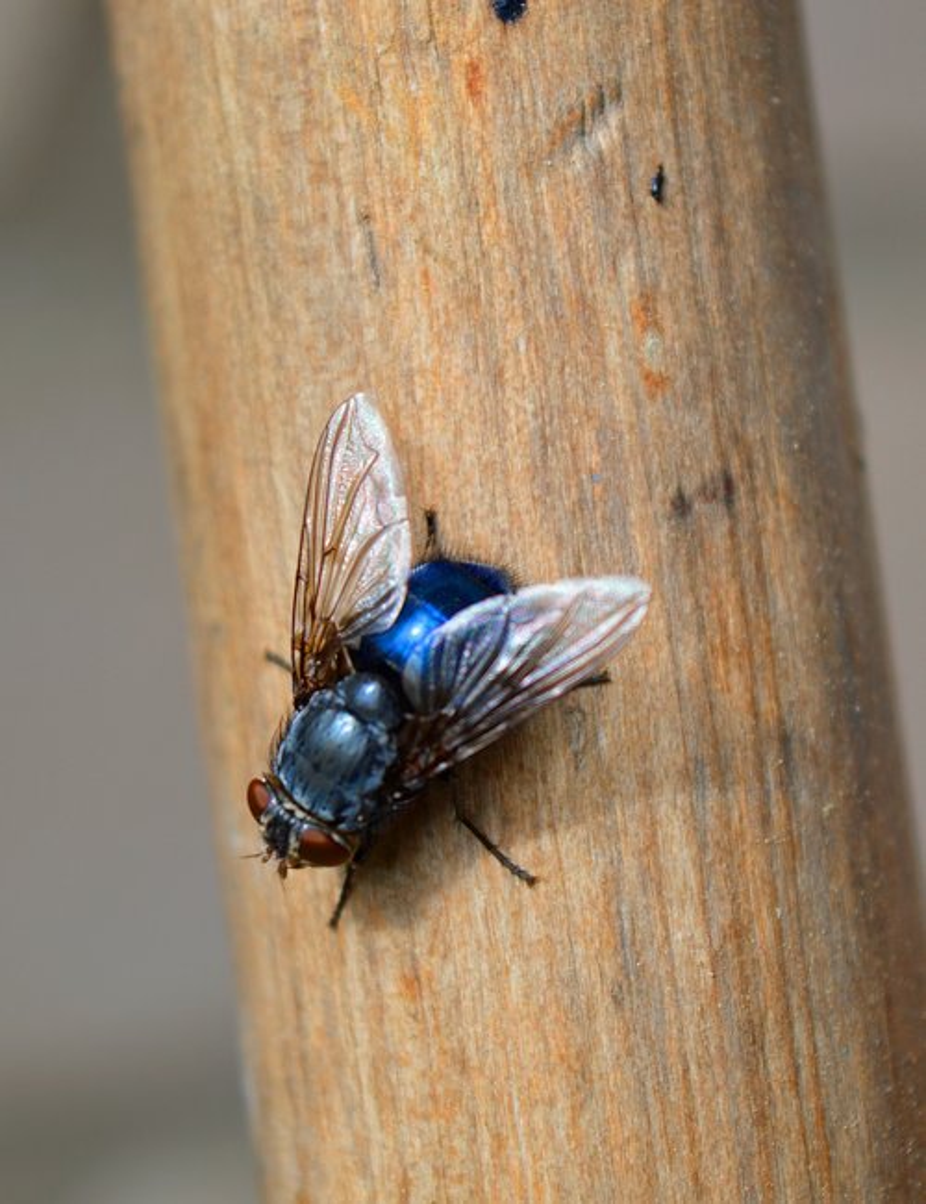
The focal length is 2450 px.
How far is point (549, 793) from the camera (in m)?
0.068
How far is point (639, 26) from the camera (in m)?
0.069
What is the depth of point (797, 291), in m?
0.072
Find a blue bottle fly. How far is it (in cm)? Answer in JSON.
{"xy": [408, 658], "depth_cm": 7.7}
